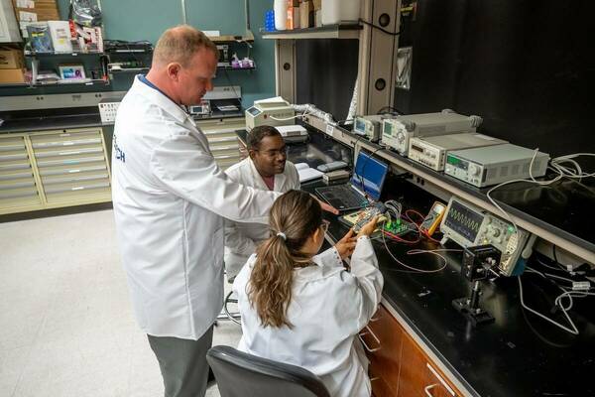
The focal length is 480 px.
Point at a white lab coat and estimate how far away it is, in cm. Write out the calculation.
Position in the image: (174, 213)
Edge pixels: (154, 88), (189, 338)
Apparent size = √((189 - 154)² + (338 - 88)²) = 252 px
Actual size ≈ 80.4 cm
Distance = focal length · actual size / apparent size = 480 · 80.4 / 252 = 153.1 cm
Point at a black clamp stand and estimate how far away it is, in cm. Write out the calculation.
Position in the image: (476, 274)
Edge pixels: (471, 323), (482, 245)
Apparent size = √((482 - 471)² + (323 - 245)²) = 79 px
Actual size ≈ 22.4 cm
Distance = focal length · actual size / apparent size = 480 · 22.4 / 79 = 136.1 cm
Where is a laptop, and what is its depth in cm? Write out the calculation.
Position in the image: (357, 185)
Edge pixels: (330, 204), (386, 164)
Apparent size = √((386 - 330)² + (204 - 164)²) = 69 px
Actual size ≈ 30.9 cm
Distance = focal length · actual size / apparent size = 480 · 30.9 / 69 = 215.0 cm
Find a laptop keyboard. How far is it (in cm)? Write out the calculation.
Position in the image: (343, 198)
Edge pixels: (318, 190), (367, 203)
Apparent size = √((367 - 318)² + (203 - 190)²) = 51 px
Actual size ≈ 22.6 cm
Distance = focal length · actual size / apparent size = 480 · 22.6 / 51 = 212.7 cm
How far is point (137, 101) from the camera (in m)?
1.509
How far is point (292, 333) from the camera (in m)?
1.294
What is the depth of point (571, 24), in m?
1.516
